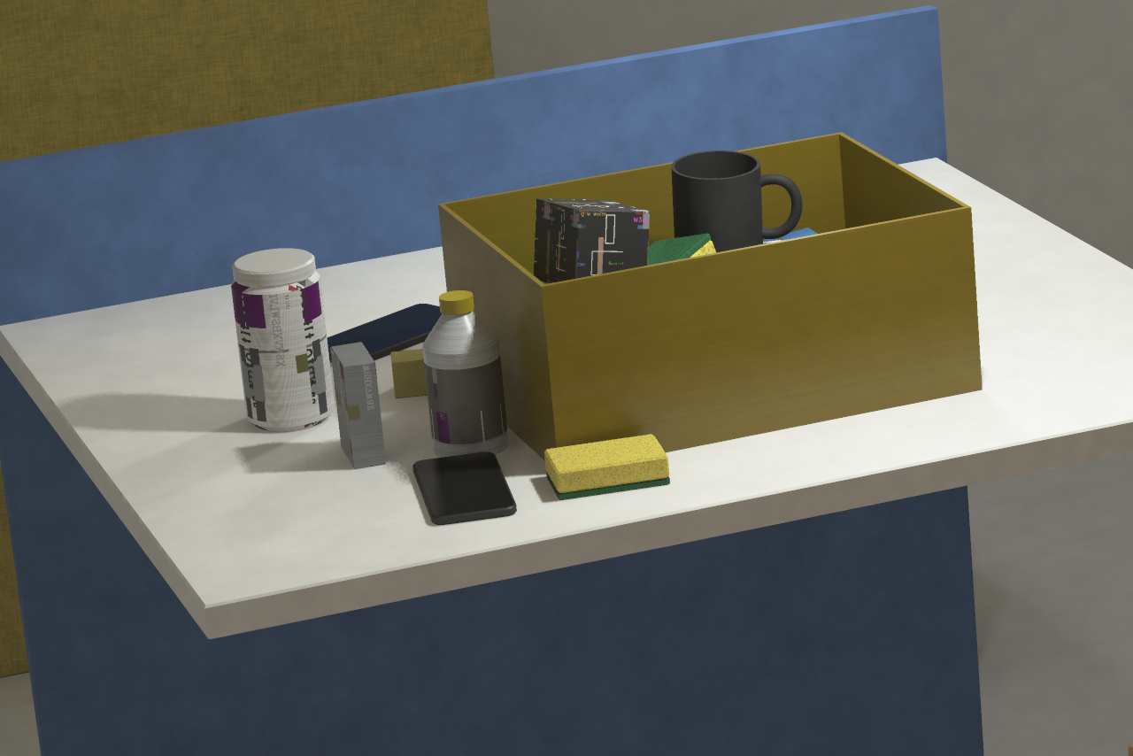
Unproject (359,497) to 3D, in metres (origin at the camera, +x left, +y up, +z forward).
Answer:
(0.178, -0.103, 3.670)

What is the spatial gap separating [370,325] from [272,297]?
0.309 metres

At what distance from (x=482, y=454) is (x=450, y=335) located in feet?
0.356

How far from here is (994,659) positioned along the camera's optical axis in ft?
18.073

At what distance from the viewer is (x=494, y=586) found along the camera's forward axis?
4496mm

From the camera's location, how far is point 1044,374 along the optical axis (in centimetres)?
382.2

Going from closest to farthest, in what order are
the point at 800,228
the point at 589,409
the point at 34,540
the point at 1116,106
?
the point at 589,409
the point at 800,228
the point at 34,540
the point at 1116,106

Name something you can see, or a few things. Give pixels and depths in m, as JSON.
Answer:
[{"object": "bottle", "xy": [464, 381], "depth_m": 3.715}, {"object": "mug", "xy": [727, 199], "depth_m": 3.812}]

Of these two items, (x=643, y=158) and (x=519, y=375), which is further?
(x=643, y=158)

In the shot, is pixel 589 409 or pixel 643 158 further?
pixel 643 158

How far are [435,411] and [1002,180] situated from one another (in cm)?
318.8

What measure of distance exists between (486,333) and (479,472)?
5.06 inches

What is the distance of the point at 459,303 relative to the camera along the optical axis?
3.712 metres

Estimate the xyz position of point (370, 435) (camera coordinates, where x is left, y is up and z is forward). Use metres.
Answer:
(0.172, -0.050, 3.735)

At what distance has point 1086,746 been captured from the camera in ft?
17.135

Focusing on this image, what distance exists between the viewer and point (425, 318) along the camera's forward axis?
4116 mm

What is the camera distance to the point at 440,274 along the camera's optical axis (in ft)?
14.031

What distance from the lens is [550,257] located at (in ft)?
12.301
